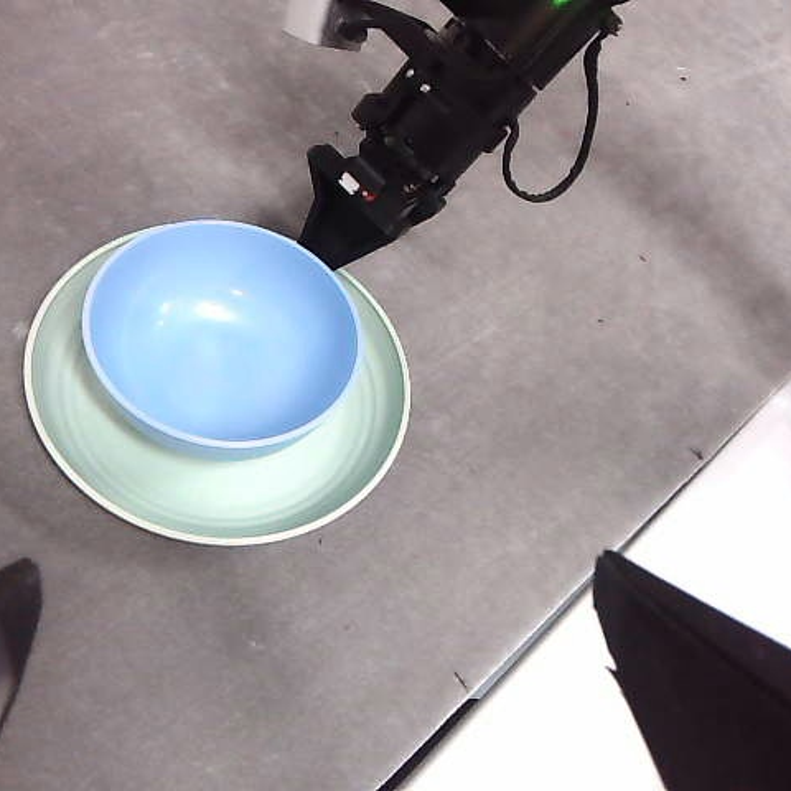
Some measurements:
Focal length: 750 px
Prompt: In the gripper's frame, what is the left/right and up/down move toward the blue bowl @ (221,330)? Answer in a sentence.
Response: Aligning the claw with the blue bowl @ (221,330) in gripper coordinates takes 5.8cm to the left and 4.3cm down.

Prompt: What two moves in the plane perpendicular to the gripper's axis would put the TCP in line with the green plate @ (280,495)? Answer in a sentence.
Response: Aligning the claw with the green plate @ (280,495) in the gripper frame takes 2.1cm to the left and 11.2cm down.

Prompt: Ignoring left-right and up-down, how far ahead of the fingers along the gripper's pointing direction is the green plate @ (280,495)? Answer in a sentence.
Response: Only counting the approach direction, the green plate @ (280,495) is forward of the fingertip plane by 23.8cm.

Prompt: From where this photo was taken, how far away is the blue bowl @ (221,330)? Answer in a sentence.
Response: The depth of the blue bowl @ (221,330) is 42.8cm.

